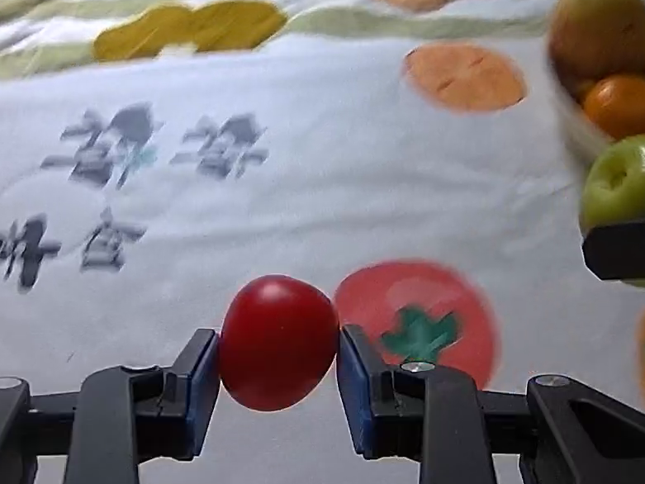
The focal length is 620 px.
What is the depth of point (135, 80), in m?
0.403
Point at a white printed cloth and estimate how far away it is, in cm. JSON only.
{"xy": [291, 193], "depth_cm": 32.7}
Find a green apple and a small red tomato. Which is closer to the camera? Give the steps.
Green apple: at (642, 181), depth ≈ 17.9 cm
Small red tomato: at (279, 354), depth ≈ 13.8 cm
Comparison: 13.8 < 17.9
Closer to the camera: small red tomato
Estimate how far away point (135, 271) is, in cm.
29.4
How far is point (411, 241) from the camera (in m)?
0.303
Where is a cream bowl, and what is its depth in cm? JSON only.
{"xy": [576, 127], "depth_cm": 32.0}
